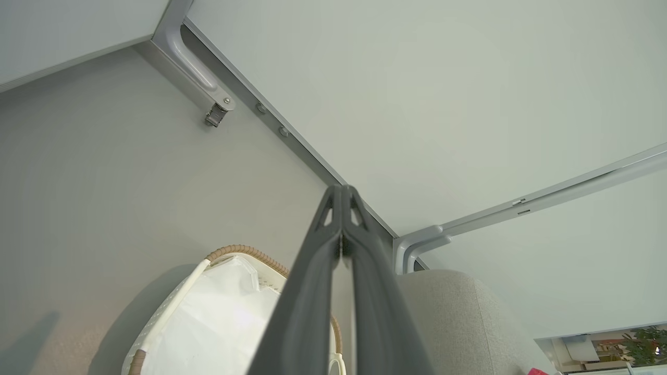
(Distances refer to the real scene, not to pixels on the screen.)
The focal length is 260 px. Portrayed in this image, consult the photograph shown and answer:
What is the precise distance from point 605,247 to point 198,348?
1160 mm

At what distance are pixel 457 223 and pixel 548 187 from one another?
273 millimetres

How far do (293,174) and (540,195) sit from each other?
2.366ft

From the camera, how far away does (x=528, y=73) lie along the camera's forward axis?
52.8 cm

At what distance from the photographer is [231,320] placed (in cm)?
41.8

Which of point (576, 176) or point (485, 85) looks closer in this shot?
point (485, 85)

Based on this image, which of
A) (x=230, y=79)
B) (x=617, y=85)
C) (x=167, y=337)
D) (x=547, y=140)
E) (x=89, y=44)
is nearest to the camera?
(x=167, y=337)

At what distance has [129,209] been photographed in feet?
1.374

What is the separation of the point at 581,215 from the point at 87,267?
1.161m

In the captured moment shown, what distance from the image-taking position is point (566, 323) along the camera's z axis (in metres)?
1.093

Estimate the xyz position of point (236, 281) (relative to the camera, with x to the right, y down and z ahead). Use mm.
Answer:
(-161, 171, 416)

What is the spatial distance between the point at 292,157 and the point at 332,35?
0.367 metres

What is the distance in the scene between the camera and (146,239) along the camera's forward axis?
0.419 meters

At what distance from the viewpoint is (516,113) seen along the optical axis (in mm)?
586

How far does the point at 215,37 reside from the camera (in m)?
0.605

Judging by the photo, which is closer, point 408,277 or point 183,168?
point 183,168

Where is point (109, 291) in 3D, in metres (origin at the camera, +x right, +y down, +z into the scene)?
(-0.330, 0.167, 0.356)

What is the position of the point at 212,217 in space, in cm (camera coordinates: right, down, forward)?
(-25.1, 8.2, 52.2)

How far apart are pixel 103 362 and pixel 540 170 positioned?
3.176 feet

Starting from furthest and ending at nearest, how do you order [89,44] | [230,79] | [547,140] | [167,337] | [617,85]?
[230,79] > [547,140] > [617,85] > [89,44] > [167,337]

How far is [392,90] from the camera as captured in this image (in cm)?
60.6

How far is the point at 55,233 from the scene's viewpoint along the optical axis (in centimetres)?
33.7

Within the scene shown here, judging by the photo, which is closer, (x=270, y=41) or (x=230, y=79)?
(x=270, y=41)
